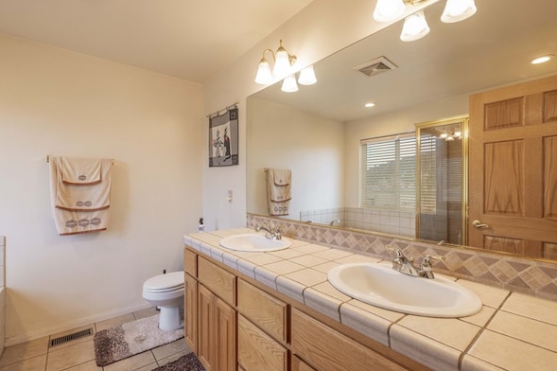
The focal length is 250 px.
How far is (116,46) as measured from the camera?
2117 mm

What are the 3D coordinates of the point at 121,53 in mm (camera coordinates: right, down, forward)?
(-1398, -1175, 2222)

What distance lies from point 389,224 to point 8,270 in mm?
2793

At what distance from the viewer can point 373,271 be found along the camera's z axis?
1.08 m

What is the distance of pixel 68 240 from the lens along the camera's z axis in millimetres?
2156

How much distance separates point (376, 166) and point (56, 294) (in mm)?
2750

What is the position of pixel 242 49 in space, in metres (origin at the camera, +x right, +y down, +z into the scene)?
(-0.31, -1.17, 2.15)

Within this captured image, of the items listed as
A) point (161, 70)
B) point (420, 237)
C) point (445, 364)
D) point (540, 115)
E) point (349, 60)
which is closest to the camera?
point (445, 364)

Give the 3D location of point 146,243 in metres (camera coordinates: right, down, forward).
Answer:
(-1.36, 0.60, 2.54)

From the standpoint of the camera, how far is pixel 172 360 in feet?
5.83

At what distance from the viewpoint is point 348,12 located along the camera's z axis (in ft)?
4.55

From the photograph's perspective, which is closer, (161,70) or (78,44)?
(78,44)

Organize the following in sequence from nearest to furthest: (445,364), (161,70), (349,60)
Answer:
(445,364)
(349,60)
(161,70)

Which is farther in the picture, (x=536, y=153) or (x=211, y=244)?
(x=211, y=244)

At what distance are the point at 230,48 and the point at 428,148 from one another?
5.92ft

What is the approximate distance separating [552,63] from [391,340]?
1.03 meters

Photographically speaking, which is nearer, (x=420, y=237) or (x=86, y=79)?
(x=420, y=237)

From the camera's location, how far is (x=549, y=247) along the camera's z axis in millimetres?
818

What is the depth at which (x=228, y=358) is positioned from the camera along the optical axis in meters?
1.31

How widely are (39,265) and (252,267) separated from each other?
2.08 m

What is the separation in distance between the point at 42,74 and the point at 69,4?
783 millimetres

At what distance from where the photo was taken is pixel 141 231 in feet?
8.25

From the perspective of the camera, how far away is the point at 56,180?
202cm
